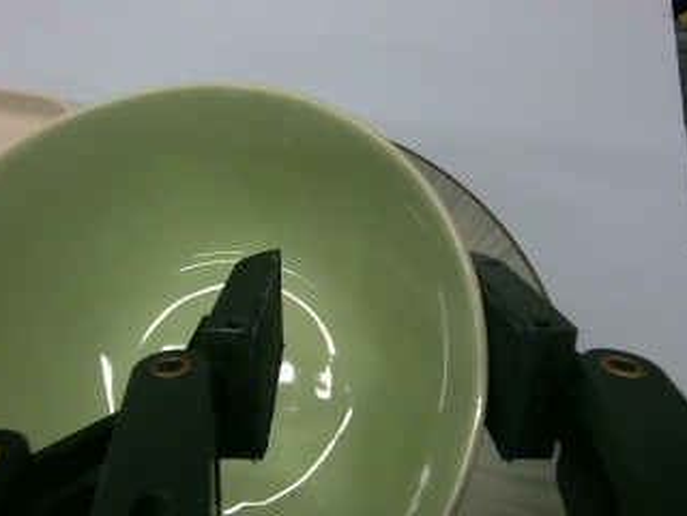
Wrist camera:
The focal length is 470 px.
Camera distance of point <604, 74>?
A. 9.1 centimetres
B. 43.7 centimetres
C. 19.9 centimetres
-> C
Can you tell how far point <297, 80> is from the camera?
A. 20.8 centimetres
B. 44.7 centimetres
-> A
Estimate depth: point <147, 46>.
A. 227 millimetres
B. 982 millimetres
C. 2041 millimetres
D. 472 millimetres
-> A
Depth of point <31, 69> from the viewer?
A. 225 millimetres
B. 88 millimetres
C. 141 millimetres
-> A
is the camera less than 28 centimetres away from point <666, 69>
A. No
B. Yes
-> B
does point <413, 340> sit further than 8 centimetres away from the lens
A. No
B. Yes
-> B
